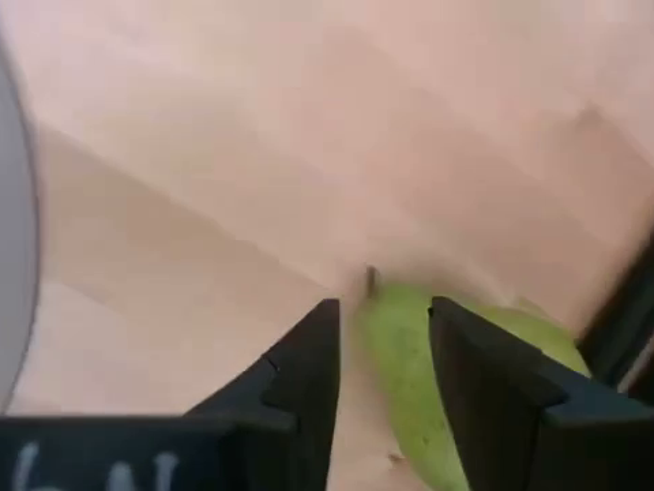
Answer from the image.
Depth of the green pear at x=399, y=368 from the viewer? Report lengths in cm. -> 18.0 cm
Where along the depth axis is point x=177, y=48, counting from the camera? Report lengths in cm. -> 15.6 cm
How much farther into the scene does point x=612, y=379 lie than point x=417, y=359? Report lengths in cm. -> 6.2 cm
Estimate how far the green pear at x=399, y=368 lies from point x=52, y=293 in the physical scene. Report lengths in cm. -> 13.6 cm
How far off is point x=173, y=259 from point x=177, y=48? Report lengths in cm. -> 7.7 cm
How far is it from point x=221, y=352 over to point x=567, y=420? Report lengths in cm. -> 15.3 cm
